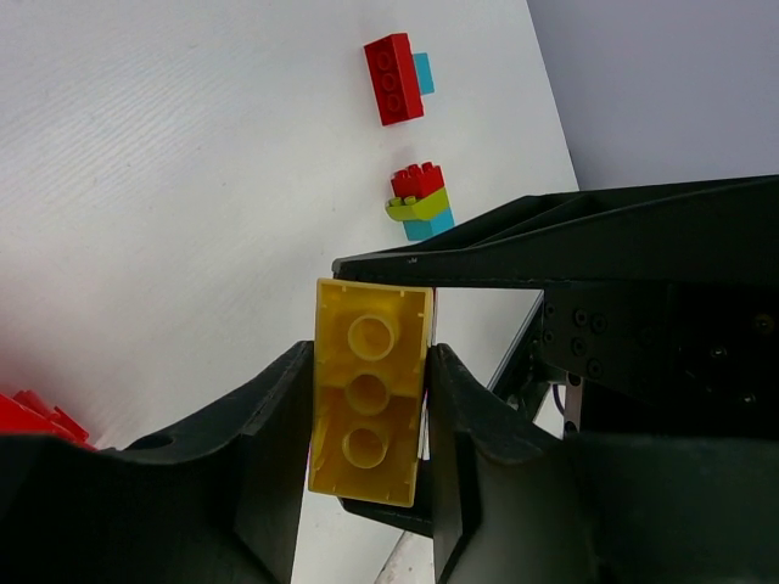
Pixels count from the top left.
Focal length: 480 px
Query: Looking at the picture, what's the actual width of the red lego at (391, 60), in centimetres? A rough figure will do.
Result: about 4 cm
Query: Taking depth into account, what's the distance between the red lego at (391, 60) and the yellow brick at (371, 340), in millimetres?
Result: about 306 mm
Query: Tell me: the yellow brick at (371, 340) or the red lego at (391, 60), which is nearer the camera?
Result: the yellow brick
